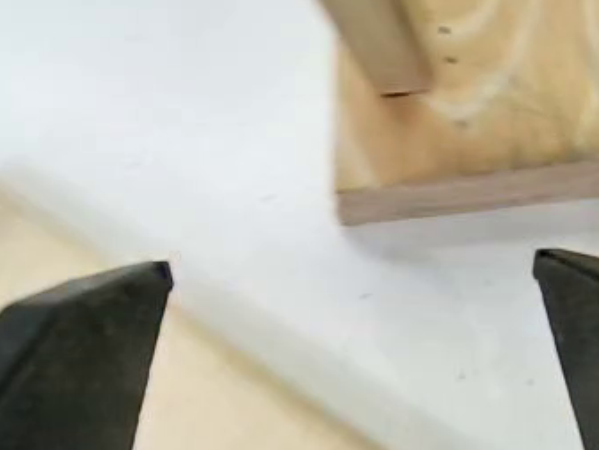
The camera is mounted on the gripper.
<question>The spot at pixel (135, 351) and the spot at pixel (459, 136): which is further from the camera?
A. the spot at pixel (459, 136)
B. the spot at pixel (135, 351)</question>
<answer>A. the spot at pixel (459, 136)</answer>
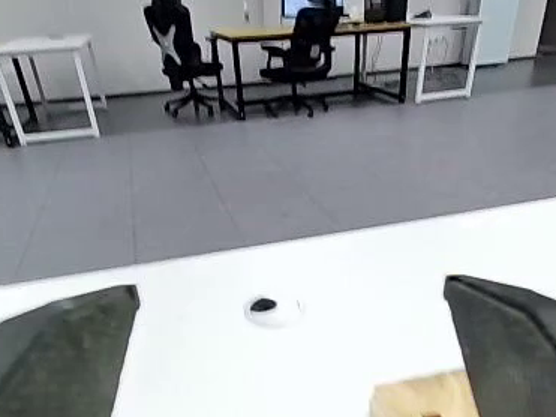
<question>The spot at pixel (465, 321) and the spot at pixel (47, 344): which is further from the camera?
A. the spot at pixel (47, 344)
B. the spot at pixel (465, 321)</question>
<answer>B. the spot at pixel (465, 321)</answer>
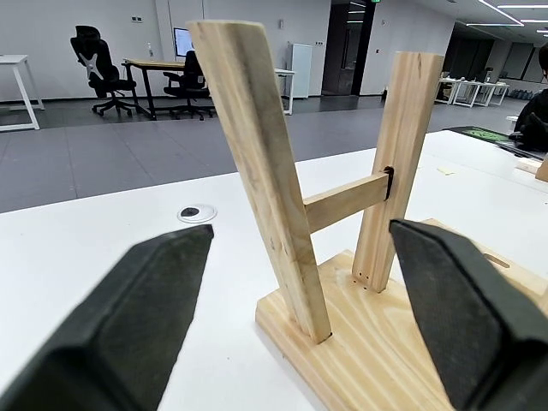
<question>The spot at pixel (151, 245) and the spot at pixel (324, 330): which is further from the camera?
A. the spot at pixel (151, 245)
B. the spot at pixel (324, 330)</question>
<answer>B. the spot at pixel (324, 330)</answer>
